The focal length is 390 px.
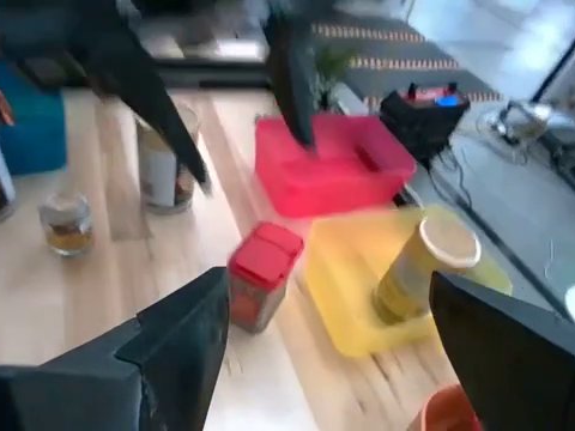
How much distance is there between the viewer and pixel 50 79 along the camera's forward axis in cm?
21.1

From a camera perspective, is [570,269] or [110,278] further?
[570,269]

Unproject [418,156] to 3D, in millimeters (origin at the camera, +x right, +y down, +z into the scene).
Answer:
(751, -339, 2199)

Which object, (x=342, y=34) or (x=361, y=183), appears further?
(x=342, y=34)

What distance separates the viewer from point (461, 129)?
2700 mm

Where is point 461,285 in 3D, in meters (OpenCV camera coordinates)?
(0.041, 0.016, 0.089)

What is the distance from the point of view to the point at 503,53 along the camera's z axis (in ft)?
12.973

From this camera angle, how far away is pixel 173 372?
2.73 inches

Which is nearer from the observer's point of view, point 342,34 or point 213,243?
point 213,243

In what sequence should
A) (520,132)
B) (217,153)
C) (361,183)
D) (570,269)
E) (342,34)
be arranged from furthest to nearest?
(342,34) > (520,132) > (570,269) > (217,153) > (361,183)

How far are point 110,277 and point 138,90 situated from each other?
234 mm

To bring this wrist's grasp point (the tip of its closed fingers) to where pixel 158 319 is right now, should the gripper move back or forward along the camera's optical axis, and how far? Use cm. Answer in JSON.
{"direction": "back", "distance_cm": 3.4}

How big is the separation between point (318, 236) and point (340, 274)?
6.6 cm

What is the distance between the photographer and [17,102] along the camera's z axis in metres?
0.499

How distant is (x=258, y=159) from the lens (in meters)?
0.507

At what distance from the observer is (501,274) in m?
0.401

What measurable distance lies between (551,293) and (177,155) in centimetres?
204.2

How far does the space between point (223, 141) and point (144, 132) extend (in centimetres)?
19.8

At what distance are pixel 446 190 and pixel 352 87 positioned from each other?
1.086 m

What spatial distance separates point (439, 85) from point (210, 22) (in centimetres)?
213.8

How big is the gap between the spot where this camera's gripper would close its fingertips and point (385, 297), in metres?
0.304

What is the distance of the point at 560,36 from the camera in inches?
150.35

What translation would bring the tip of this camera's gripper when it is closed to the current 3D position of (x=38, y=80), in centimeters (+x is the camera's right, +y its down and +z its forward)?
(-14.4, -9.0, 9.7)

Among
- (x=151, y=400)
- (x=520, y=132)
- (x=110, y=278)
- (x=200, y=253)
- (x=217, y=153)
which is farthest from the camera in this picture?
(x=520, y=132)

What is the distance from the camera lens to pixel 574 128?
9.291 ft

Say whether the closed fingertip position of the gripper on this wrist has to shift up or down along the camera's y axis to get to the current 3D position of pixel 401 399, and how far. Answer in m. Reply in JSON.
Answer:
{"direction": "down", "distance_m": 0.149}

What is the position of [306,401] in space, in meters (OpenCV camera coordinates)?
(0.016, 0.160, 0.330)
